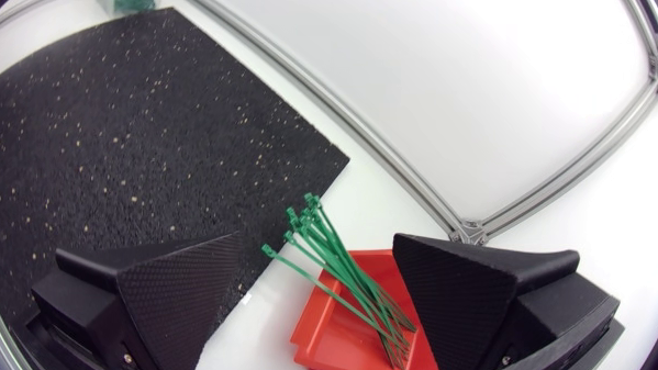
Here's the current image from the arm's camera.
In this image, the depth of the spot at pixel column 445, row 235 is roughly 22.1in.
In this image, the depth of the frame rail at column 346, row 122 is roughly 21.1in.
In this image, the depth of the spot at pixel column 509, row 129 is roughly 16.3in.
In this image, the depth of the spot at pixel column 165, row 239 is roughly 8.9in.
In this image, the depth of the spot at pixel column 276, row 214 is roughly 12.8in.
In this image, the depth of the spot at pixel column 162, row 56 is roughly 13.3in.
